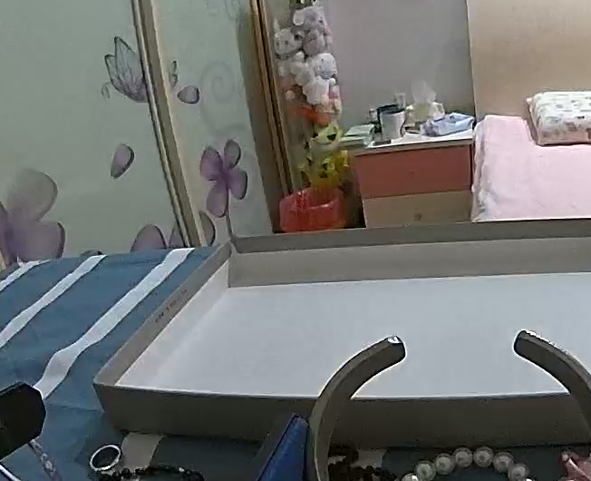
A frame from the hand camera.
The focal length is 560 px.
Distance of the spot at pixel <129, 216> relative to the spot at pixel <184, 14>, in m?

0.732 m

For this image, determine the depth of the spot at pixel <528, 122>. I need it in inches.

77.0 in

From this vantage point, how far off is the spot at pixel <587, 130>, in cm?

163.7 cm

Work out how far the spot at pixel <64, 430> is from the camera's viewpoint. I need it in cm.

33.3 cm

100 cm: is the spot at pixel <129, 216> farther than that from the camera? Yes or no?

yes

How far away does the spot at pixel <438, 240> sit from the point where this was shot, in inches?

16.4 in

